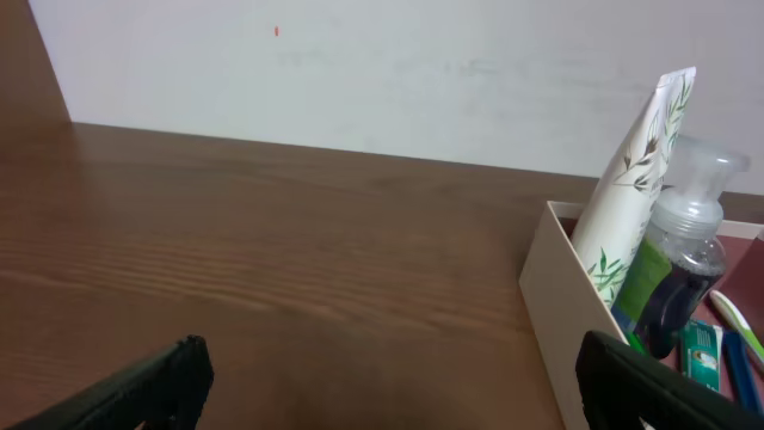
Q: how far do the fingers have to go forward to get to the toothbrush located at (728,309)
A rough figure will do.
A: 20 centimeters in the pointing direction.
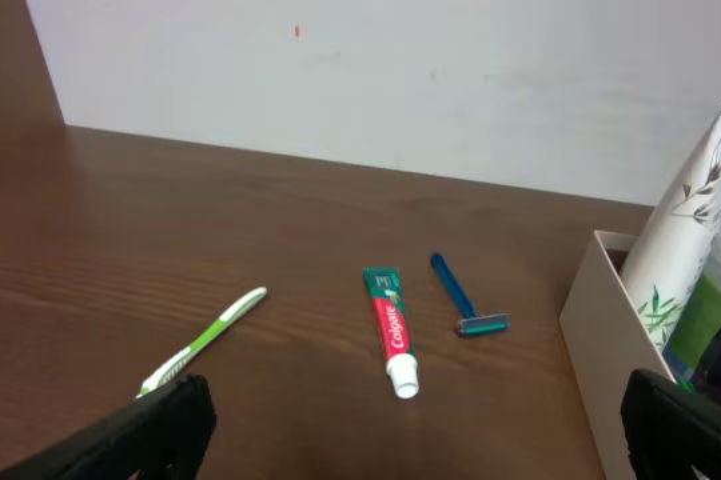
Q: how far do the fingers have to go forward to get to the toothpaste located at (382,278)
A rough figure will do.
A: 26 centimeters in the pointing direction.
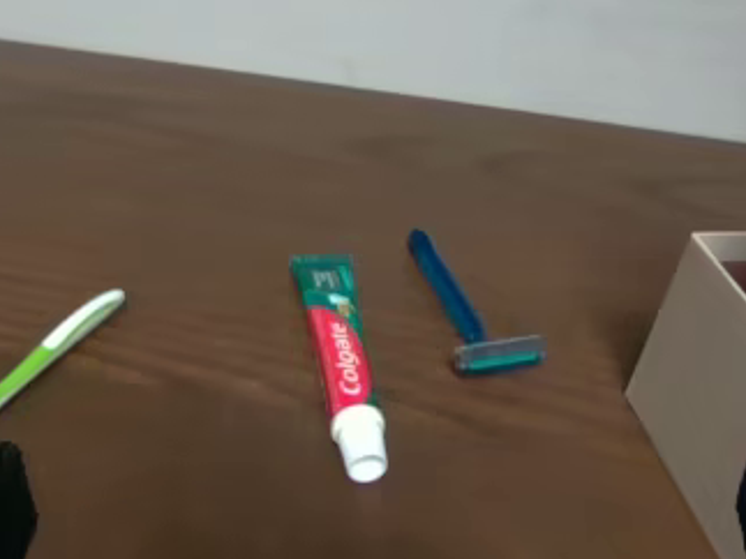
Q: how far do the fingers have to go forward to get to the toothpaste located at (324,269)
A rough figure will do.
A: 27 centimeters in the pointing direction.
